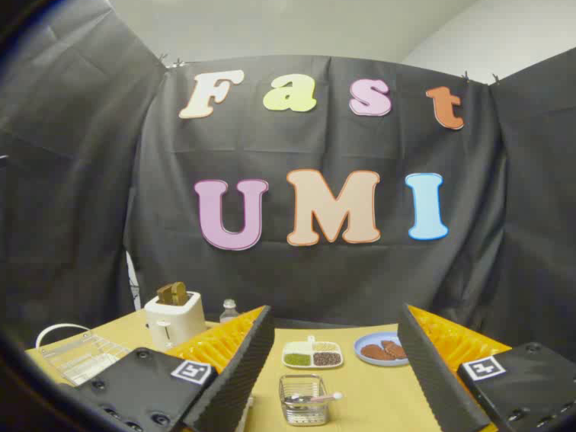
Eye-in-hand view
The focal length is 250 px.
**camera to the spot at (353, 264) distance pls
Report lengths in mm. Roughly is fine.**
Maybe 863 mm.

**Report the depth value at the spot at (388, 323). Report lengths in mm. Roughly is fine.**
Somewhere near 801 mm.

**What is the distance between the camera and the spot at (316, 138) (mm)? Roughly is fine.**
That's 939 mm.

